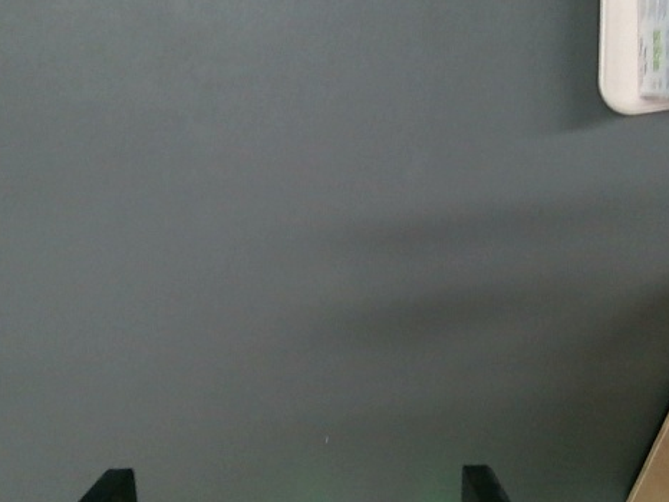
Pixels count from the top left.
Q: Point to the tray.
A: (618, 26)
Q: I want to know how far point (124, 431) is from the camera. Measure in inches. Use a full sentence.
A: Point (124, 431) lies at roughly 24.7 inches from the camera.
